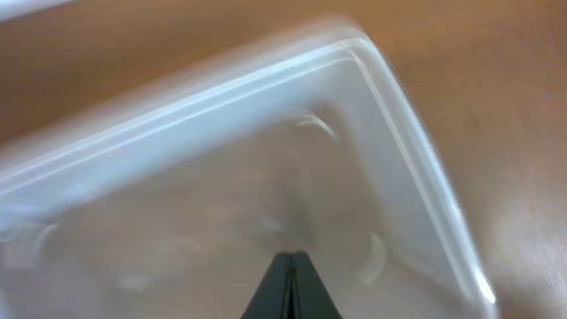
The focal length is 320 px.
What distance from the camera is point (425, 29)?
286 mm

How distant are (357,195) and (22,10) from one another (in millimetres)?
339

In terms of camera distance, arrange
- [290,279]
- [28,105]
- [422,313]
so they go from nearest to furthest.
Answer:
[290,279]
[422,313]
[28,105]

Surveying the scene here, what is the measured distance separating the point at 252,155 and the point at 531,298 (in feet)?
0.886

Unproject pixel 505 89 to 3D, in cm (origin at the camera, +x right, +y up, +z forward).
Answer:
(20.3, 6.5, 28.0)

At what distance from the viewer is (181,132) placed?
28.0 centimetres

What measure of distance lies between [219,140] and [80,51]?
0.494 feet

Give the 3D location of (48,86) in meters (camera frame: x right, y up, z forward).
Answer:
(-0.209, 0.065, 0.285)

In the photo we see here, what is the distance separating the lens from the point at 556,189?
27.2 centimetres

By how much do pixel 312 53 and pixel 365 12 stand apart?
0.064m

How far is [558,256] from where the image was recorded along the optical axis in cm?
26.6

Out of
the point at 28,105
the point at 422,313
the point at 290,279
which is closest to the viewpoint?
the point at 290,279

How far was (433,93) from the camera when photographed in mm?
281

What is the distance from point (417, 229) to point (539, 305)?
12.3 centimetres

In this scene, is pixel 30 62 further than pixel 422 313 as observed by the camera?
Yes

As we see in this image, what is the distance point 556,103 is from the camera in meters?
0.278

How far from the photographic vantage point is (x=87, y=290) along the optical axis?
0.884 feet

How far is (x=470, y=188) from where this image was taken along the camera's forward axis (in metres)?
0.273

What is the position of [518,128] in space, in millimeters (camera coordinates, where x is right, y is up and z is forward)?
(213, 28, 277)

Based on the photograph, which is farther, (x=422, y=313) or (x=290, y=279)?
(x=422, y=313)

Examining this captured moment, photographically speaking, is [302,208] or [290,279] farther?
[302,208]

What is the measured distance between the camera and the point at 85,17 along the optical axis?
0.291 meters

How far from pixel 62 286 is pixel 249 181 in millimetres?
177
